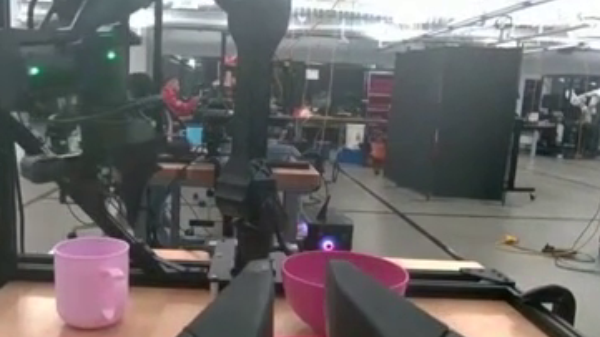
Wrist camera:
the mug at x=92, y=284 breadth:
3.3 inches.
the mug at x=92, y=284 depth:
24.3 inches.
